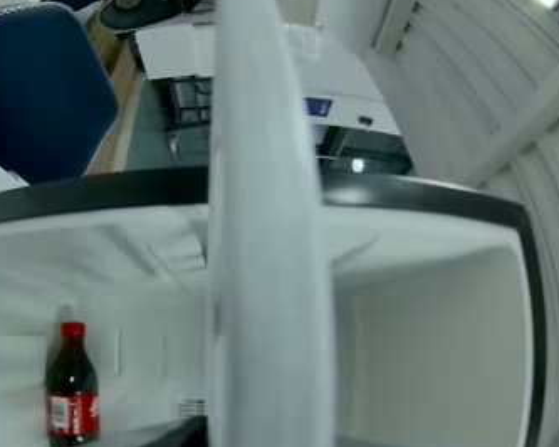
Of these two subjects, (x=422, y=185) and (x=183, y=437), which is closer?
(x=183, y=437)

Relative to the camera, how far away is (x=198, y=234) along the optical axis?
0.440ft

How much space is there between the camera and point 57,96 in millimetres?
404

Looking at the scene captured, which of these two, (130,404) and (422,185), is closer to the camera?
(422,185)

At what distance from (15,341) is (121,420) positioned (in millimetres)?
170

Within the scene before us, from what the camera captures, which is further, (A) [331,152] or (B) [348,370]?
(A) [331,152]

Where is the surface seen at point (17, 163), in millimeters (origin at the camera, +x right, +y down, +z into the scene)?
(-587, -191, 410)

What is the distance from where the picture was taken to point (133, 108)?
228.6cm

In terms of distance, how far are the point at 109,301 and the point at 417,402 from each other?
378 mm

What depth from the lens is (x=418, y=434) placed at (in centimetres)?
18.6

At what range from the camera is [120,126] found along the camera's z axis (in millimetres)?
2124

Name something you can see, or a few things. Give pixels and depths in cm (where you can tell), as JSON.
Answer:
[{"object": "shelf", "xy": [271, 288]}, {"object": "cola bottle", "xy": [73, 389], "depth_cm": 18.3}]

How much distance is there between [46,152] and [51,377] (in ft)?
1.783

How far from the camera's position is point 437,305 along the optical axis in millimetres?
209

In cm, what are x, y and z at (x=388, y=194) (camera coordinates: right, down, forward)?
(6.0, -1.7, 14.7)

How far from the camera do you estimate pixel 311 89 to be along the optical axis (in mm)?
3668

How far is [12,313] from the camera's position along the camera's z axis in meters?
0.159

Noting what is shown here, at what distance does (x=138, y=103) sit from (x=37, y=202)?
2.938 m
